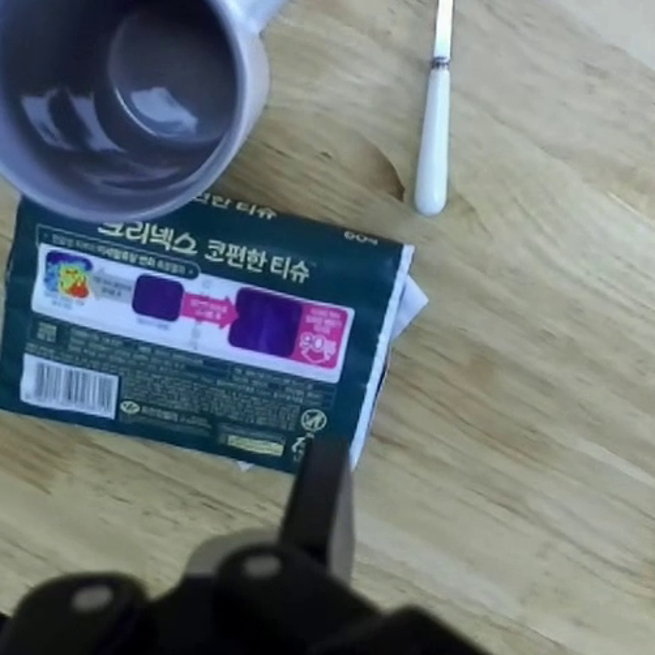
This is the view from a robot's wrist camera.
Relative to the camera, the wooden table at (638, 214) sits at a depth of 16.7 in.
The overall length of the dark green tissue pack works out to 6.3 in.
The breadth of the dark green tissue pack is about 4.4 in.
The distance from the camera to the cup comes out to 15.1 in.
